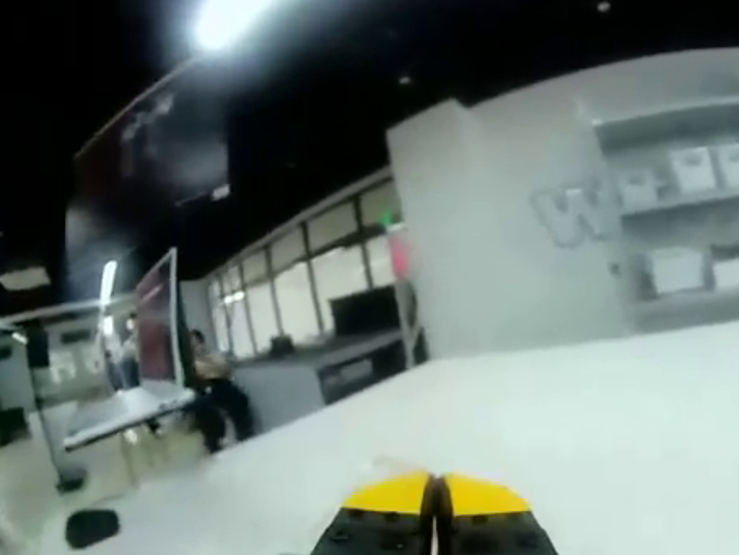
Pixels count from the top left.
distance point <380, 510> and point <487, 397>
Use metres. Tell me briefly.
0.60 metres
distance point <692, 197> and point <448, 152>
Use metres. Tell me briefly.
1.96 metres
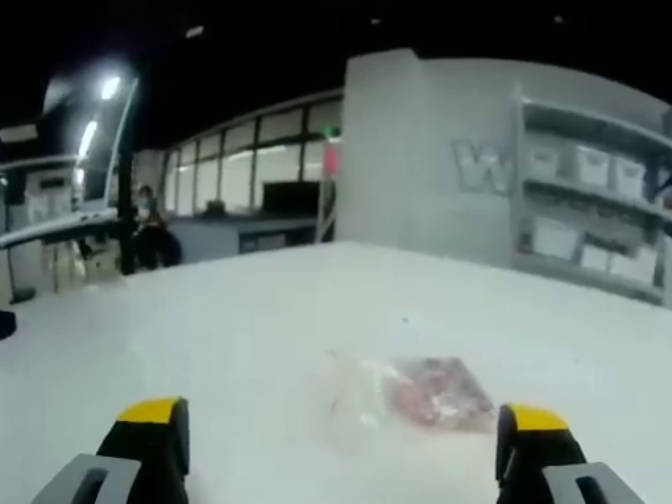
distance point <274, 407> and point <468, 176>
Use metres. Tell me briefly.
2.54 metres
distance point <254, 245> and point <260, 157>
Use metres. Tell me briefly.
2.39 metres
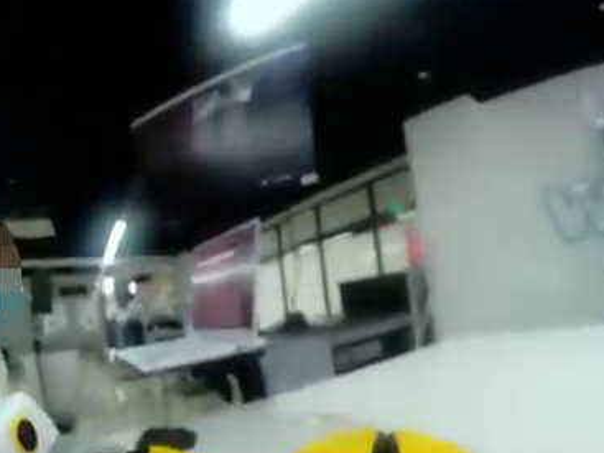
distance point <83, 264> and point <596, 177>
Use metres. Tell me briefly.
6.29 metres
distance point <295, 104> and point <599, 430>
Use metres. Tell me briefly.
0.77 metres
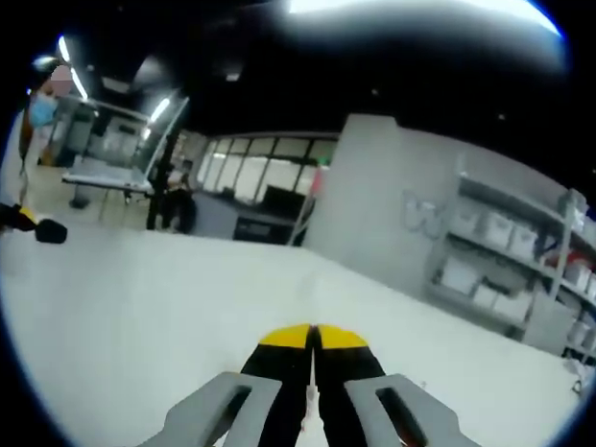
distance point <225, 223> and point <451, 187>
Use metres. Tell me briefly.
2.82 metres
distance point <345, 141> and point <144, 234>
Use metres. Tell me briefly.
2.95 metres
